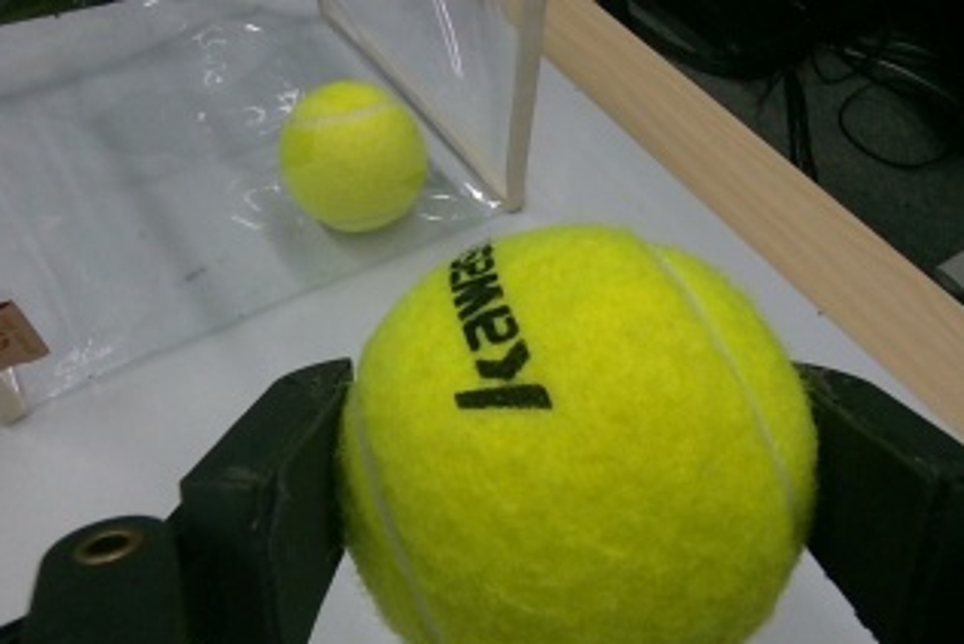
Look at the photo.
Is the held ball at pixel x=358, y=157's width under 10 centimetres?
yep
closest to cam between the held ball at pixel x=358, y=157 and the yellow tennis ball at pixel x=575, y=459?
The yellow tennis ball, by the look of it.
